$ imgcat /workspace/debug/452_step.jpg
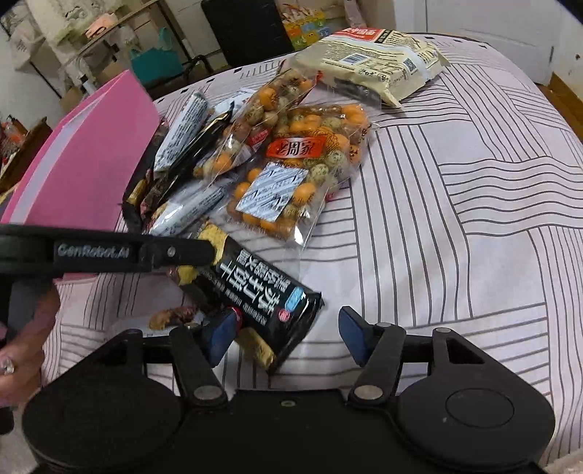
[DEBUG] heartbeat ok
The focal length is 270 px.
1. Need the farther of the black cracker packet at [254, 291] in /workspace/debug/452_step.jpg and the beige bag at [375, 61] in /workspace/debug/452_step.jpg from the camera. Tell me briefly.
Looks like the beige bag.
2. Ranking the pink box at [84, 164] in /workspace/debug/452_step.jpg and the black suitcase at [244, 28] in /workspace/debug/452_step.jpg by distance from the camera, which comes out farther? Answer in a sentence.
It would be the black suitcase.
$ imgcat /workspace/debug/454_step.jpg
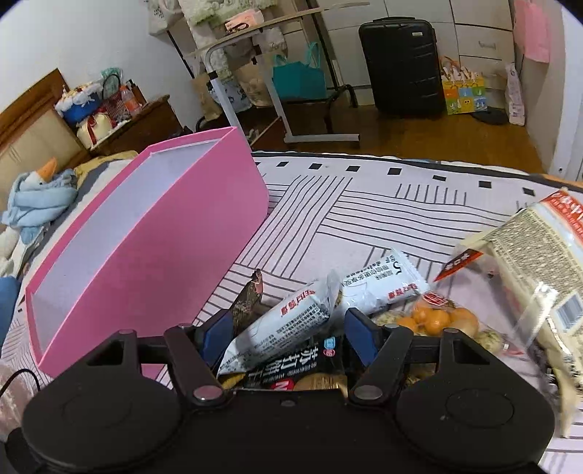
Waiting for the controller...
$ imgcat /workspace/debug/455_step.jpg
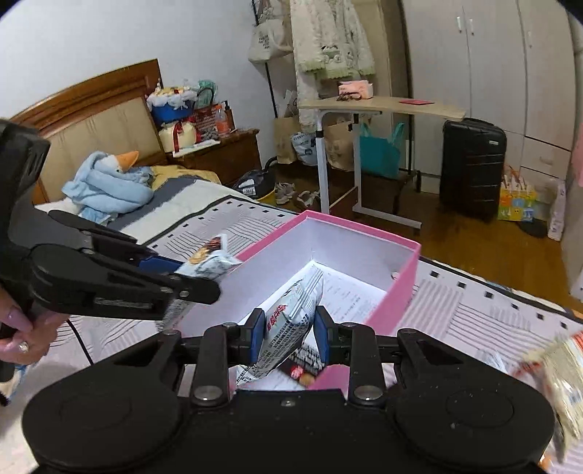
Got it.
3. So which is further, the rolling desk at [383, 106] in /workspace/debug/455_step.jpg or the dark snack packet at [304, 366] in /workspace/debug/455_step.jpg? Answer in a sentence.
The rolling desk is farther.
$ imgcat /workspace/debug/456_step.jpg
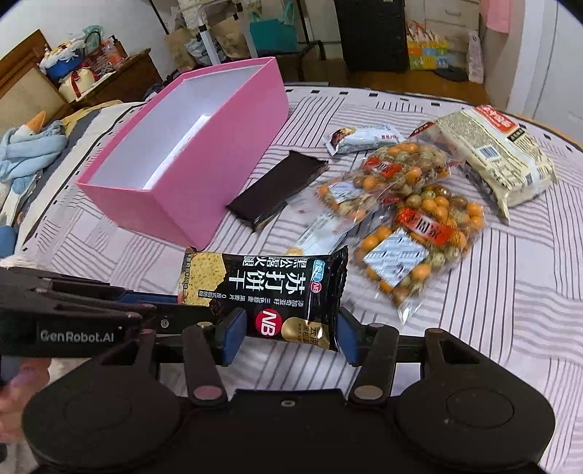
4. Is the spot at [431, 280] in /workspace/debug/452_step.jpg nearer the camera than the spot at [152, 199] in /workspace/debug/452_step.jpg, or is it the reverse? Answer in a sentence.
The spot at [431, 280] in /workspace/debug/452_step.jpg is closer.
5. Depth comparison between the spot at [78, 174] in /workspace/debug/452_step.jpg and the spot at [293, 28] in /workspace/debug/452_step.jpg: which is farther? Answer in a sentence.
I'd go with the spot at [293, 28] in /workspace/debug/452_step.jpg.
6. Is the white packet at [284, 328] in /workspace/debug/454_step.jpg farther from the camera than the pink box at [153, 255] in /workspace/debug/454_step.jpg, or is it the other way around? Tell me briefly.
the pink box
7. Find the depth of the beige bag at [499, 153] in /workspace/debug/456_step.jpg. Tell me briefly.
0.232 meters or so.
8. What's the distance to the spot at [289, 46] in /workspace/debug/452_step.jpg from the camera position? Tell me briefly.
Approximately 1.231 meters.
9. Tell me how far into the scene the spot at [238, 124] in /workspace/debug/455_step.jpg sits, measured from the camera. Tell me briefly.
1.638 meters or so.
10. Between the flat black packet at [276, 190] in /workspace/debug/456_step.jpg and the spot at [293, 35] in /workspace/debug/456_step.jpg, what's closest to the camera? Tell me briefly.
The flat black packet at [276, 190] in /workspace/debug/456_step.jpg, it seems.
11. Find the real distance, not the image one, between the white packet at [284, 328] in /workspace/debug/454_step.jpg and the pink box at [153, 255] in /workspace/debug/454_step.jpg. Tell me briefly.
About 0.125 meters, straight-line.
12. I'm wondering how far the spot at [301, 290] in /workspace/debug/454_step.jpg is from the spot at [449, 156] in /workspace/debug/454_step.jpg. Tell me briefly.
Somewhere around 1.102 meters.
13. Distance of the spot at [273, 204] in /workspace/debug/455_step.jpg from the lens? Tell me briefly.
Around 1.364 meters.
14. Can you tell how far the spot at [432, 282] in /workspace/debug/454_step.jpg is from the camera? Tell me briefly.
About 0.191 meters from the camera.
